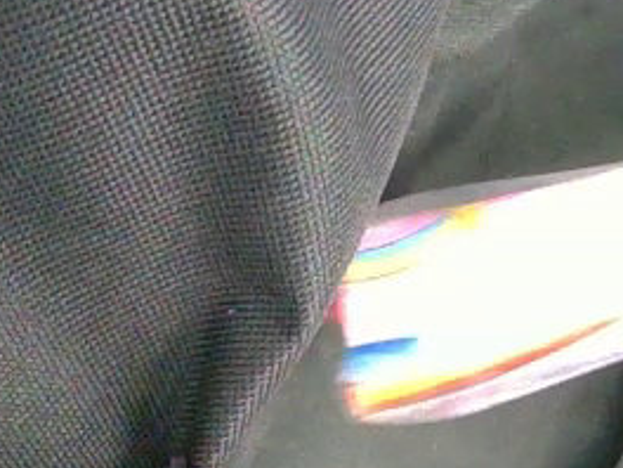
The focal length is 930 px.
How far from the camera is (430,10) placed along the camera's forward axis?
145 millimetres

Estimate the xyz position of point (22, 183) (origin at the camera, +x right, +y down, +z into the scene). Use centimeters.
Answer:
(-3.6, -0.6, 11.4)

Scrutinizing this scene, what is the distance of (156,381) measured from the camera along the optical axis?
12.9cm

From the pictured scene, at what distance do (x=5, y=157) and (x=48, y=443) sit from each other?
3.9cm

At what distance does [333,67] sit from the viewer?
0.125m

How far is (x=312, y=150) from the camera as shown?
0.122 meters

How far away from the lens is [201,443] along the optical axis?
13.2cm

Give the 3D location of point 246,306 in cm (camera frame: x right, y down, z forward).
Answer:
(-0.9, 1.0, 12.7)

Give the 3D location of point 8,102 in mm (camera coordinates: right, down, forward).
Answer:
(-36, -15, 110)

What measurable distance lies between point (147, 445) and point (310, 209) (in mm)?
42

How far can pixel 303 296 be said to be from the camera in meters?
0.126

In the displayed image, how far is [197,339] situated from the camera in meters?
0.129

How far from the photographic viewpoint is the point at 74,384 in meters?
0.123

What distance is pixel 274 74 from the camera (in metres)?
0.116
